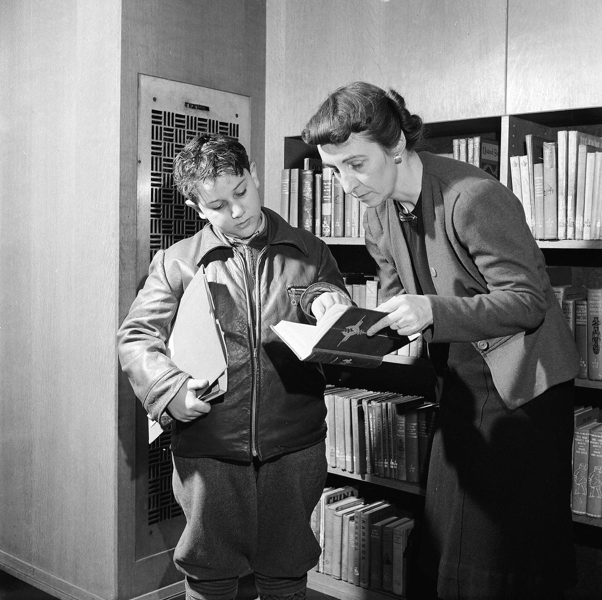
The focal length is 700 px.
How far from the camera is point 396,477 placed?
2.53 metres

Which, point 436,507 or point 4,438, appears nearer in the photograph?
point 436,507

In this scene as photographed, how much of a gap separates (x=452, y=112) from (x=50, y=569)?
2249mm

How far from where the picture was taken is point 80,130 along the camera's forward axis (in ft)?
8.29

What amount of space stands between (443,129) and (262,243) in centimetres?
90

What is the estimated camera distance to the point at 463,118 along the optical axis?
2297mm

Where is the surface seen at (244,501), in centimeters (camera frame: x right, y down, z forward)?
(-16, 56, 194)

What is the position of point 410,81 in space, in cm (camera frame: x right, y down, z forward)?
(38, -75, 243)

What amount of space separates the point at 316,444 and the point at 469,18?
1.44 m

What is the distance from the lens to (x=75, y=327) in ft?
8.48

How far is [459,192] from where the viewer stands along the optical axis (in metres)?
1.54

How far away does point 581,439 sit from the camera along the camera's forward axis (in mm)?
2133

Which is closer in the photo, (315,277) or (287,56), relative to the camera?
(315,277)

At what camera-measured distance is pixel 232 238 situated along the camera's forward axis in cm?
200

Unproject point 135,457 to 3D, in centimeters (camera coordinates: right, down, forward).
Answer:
(-59, 56, 252)

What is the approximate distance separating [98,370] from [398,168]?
139 centimetres

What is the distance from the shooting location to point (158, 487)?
2.60 meters

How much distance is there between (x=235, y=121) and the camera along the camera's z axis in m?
2.80

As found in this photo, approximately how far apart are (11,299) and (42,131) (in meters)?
0.70

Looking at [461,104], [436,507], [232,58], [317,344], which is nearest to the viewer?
[317,344]

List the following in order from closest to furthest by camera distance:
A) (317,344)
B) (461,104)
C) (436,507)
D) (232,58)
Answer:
(317,344)
(436,507)
(461,104)
(232,58)

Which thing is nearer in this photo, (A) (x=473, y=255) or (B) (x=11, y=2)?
(A) (x=473, y=255)

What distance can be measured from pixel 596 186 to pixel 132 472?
70.9 inches
